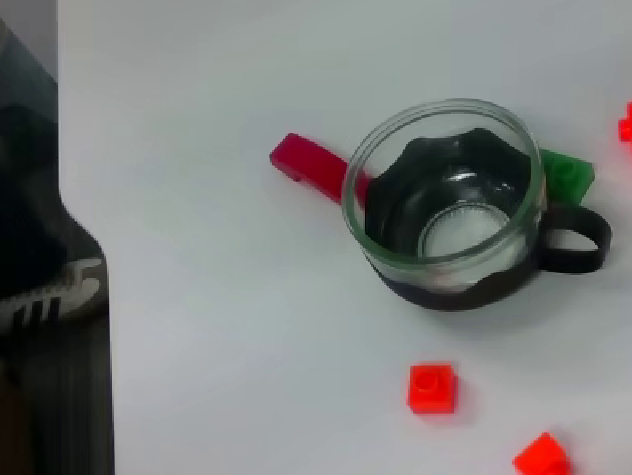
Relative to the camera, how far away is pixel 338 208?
0.42 meters

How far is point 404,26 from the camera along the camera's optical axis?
18.46 inches

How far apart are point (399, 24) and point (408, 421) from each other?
0.674 ft

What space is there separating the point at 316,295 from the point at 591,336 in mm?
114

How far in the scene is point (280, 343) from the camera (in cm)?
39.6

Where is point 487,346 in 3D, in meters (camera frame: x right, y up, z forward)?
(0.064, -0.041, 0.362)

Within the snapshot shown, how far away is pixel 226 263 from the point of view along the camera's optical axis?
428mm

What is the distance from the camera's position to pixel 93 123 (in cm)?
51.0

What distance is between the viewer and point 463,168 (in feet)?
1.26

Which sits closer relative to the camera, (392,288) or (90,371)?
(392,288)

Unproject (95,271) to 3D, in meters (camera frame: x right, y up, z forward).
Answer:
(-0.319, -0.048, 1.422)

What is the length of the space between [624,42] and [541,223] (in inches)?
4.72

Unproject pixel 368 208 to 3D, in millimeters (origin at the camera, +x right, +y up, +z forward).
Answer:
(20, 11, 373)

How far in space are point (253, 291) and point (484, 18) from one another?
169 mm

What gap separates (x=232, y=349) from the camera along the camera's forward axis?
0.40 meters

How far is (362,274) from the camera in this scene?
399 mm

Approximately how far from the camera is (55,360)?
140.8 centimetres

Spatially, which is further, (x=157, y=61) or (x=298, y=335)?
(x=157, y=61)

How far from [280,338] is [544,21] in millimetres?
188

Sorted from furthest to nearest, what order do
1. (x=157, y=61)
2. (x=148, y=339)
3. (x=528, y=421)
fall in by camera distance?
(x=157, y=61) > (x=148, y=339) > (x=528, y=421)

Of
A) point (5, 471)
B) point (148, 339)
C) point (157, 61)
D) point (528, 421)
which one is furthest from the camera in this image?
point (5, 471)

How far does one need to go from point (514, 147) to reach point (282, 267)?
116mm

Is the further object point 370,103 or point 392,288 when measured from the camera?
point 370,103
